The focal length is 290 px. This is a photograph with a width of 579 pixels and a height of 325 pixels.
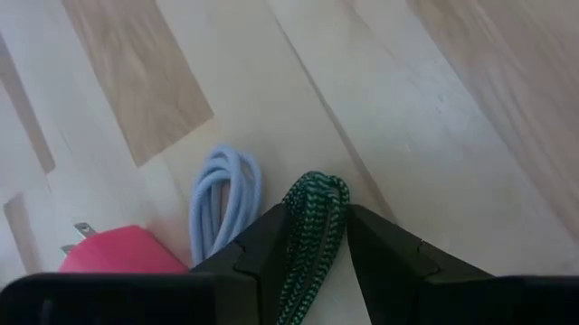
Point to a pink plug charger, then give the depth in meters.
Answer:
[122, 251], 0.103 meters

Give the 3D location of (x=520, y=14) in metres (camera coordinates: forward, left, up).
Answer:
(0.098, -0.078, 0.050)

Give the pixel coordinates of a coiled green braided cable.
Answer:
[316,203]

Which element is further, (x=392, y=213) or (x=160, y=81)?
(x=160, y=81)

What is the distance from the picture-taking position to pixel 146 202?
0.441 feet

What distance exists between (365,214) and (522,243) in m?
0.054

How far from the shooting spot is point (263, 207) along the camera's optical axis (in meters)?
0.120

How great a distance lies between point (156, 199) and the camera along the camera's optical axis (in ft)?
0.436

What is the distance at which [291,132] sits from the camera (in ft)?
0.385

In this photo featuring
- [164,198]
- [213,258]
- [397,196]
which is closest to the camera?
[213,258]

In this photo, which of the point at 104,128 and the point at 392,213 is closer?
the point at 392,213

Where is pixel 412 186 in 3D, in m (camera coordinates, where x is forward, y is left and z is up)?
(0.105, -0.044, -0.008)

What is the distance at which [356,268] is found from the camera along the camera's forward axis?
9.5 centimetres

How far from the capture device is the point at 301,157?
0.381 feet

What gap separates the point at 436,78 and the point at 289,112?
5.5 cm

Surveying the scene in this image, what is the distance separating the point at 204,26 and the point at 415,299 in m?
0.129

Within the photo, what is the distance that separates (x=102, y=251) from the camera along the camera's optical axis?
98 millimetres

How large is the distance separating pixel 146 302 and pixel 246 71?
104mm

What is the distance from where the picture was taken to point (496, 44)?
0.099 metres
